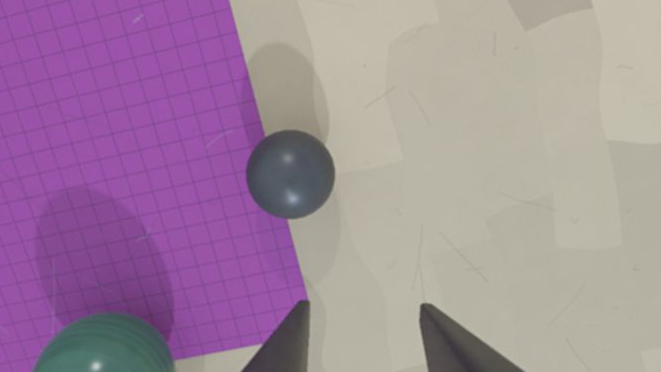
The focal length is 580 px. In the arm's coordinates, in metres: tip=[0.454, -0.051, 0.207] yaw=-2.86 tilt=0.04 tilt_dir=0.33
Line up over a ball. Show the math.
Ball: at (290, 174)
Spot straight below the gripper: (359, 173)
Error right in the picture ≈ -0.029 m
Error up in the picture ≈ 0.009 m
Picture right, in the arm's axes = (cos(yaw), sin(yaw)) = (cos(-2.86), sin(-2.86)) = (-0.961, -0.278)
Picture up, in the arm's axes = (-sin(yaw), cos(yaw)) = (0.278, -0.961)
Move = error right · picture right + error up · picture up = -0.029 · (-0.961, -0.278) + 0.009 · (0.278, -0.961) = (0.030, -0.001) m
Goal = tip + move = (0.454, -0.051) + (0.030, -0.001) = (0.484, -0.052) m
Length of the move = √(0.030² + (-0.001)²) = 0.030 m
Lined up before moving (within 0.02 m)? 0.030 ≥ 0.02, so no
